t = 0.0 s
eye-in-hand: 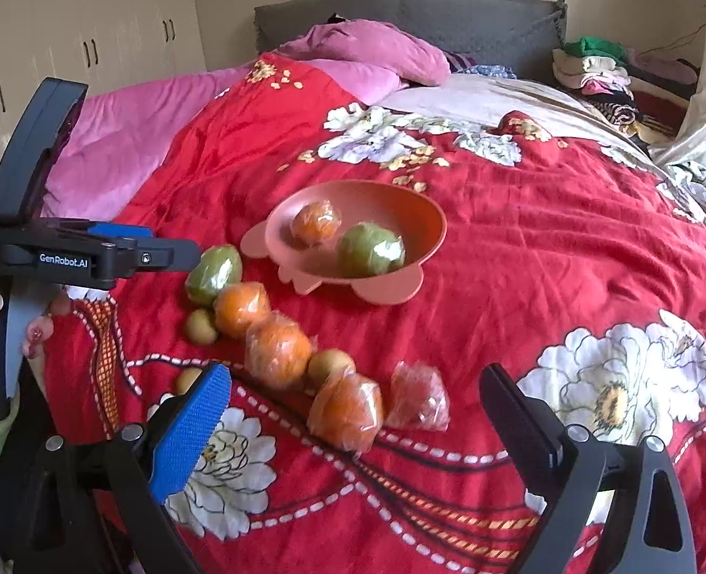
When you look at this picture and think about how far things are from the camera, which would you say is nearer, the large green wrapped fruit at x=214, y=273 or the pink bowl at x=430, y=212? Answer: The large green wrapped fruit.
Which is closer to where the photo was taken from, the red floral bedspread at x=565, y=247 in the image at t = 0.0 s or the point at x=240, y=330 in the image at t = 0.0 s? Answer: The point at x=240, y=330 in the image at t = 0.0 s.
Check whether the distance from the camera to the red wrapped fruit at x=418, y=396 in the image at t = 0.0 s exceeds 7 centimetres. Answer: Yes.
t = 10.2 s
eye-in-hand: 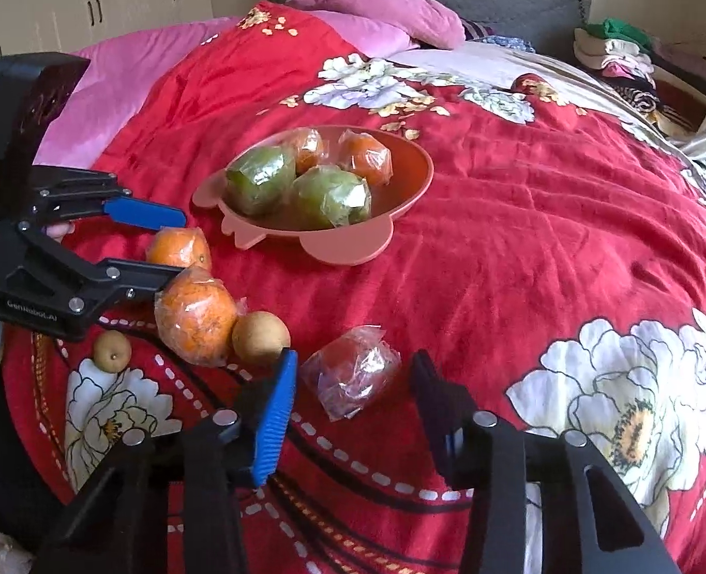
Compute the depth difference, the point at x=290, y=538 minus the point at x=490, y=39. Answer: -108.7 centimetres.
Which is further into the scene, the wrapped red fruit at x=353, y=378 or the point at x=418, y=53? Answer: The point at x=418, y=53.
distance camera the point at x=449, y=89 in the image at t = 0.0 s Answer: 91.1 centimetres.
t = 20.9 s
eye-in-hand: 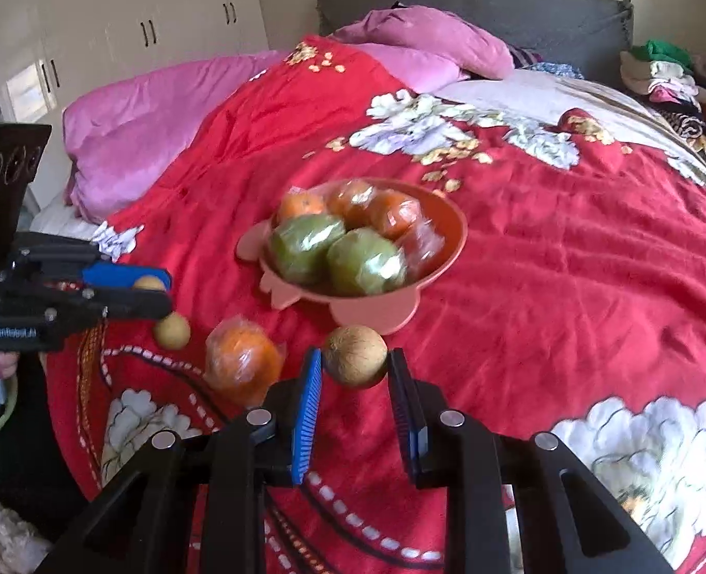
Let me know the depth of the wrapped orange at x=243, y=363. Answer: 14.3 centimetres.
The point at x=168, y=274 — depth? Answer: 17.5 centimetres.
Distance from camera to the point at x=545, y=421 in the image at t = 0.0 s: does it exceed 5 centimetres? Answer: Yes.
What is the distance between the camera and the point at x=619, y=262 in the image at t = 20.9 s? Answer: 15.9 centimetres.
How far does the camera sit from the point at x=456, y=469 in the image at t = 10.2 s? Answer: 6.6 centimetres.
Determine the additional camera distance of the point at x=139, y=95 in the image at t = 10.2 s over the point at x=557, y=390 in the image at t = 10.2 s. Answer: 20.5 centimetres.
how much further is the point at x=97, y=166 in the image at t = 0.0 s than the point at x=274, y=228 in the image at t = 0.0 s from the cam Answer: 6.5 centimetres.
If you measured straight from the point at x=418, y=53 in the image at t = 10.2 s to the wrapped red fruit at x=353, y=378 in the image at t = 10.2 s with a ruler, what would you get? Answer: 96.1 centimetres.
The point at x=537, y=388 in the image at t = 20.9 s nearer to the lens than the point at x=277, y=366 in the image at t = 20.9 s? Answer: Yes.
